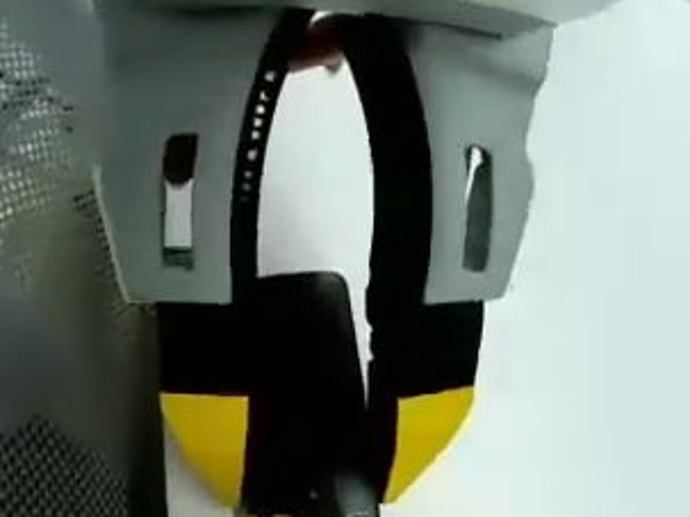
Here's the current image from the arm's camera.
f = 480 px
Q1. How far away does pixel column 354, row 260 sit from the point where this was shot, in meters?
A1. 0.190 m from the camera.

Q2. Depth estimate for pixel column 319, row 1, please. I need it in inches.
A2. Depth: 2.9 in.

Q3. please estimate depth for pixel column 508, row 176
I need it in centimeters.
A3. Close to 10.3 cm.

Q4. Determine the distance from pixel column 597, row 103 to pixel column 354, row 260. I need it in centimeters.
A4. approx 24.4 cm

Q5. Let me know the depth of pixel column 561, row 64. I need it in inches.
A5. Around 12.7 in.

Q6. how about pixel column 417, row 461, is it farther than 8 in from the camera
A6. No.

